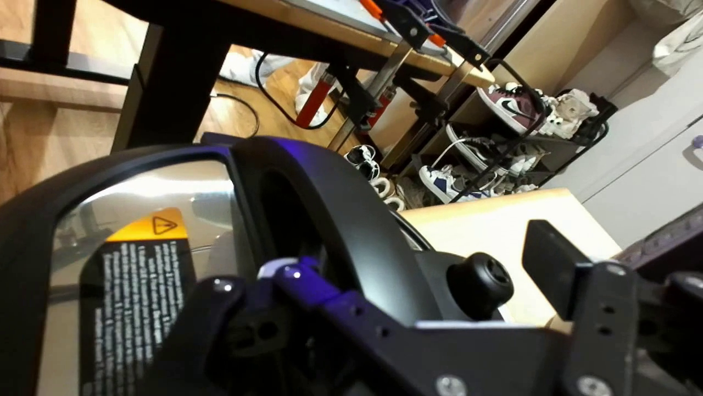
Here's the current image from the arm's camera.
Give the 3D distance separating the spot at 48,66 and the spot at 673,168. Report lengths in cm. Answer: 225.9cm.
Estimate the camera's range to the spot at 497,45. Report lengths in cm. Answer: 144.8cm.
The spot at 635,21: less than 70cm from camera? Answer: No.
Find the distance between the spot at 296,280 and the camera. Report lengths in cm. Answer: 11.4cm.
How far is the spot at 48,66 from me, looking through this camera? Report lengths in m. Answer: 1.056m.
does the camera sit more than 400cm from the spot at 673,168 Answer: No.
